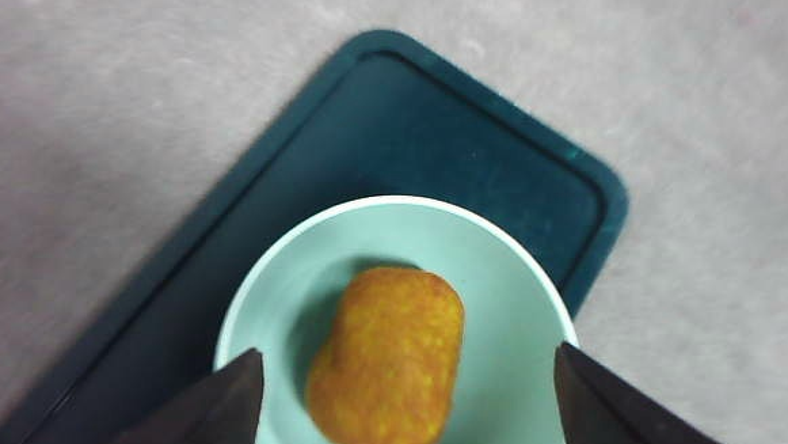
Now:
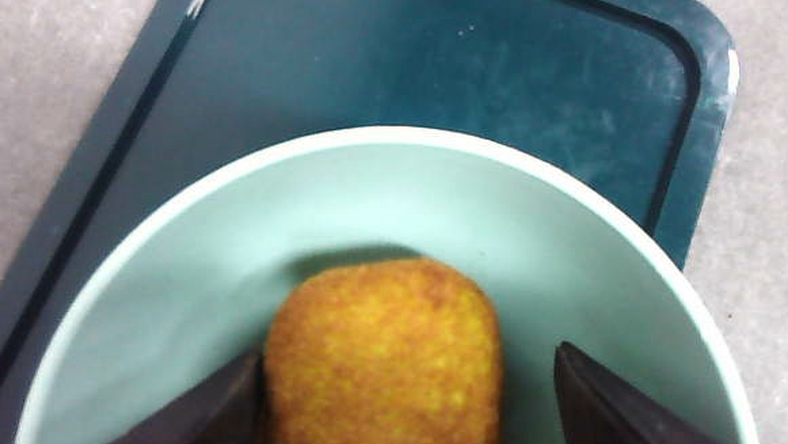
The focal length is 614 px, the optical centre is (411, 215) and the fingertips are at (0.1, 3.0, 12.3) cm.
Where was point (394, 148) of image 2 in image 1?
[429, 210]
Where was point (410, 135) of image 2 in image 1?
[438, 204]
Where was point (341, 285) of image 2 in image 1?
[388, 275]
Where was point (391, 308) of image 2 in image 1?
[413, 291]
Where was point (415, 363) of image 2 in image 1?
[421, 319]
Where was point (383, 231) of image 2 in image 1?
[411, 255]
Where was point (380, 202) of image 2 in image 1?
[416, 238]
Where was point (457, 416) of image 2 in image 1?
[438, 350]
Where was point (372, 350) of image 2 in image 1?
[401, 309]
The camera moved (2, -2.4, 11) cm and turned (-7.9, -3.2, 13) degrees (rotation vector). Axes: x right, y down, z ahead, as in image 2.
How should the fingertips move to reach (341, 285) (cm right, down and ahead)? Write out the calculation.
Match in image 1: (388, 275)
Lens distortion: small
With the camera's turn undone = (388, 275) rotated by (7.9, 3.2, -13) degrees = (427, 191)
Shift in y = 191 − 285 = -94 px
Pixels from centre = 191 − 215 = -24 px
Depth = (focal length × move down − pixels from centre × move ahead) / shift = (614 × (-2.4) − (-24) × 11) / (-94) = (-1473.6 − (-264)) / (-94) = -1209.6 / (-94) = 12.9 cm
Right of the camera = (x − centre x) × depth / focal length = (341 − 411) × 12.9 / 614 = -1.5 cm
Down from the camera = (y − centre y) × depth / focal length = (285 − 215) × 12.9 / 614 = 1.5 cm
Offset = (right, down, depth) − fingertips = (-1.5, 1.5, 12.9) − (0.1, 3.0, 12.3) = (-1.6, -1.5, 0.6) cm
Would the fingertips close on that exact spot? maybe
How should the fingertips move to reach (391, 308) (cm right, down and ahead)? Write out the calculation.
Match in image 1: (413, 291)
Lens distortion: small
With the camera's turn undone = (413, 291) rotated by (7.9, 3.2, -13) degrees = (454, 200)
Shift in y = 200 − 308 = -108 px
Pixels from centre = 200 − 215 = -15 px
Depth = (focal length × move down − pixels from centre × move ahead) / shift = (614 × (-2.4) − (-15) × 11) / (-108) = (-1473.6 − (-165)) / (-108) = -1308.6 / (-108) = 12.1 cm
Right of the camera = (x − centre x) × depth / focal length = (391 − 411) × 12.1 / 614 = -0.4 cm
Down from the camera = (y − centre y) × depth / focal length = (308 − 215) × 12.1 / 614 = 1.8 cm
Offset = (right, down, depth) − fingertips = (-0.4, 1.8, 12.1) − (0.1, 3.0, 12.3) = (-0.5, -1.2, -0.2) cm
Would the fingertips close on that exact spot? maybe
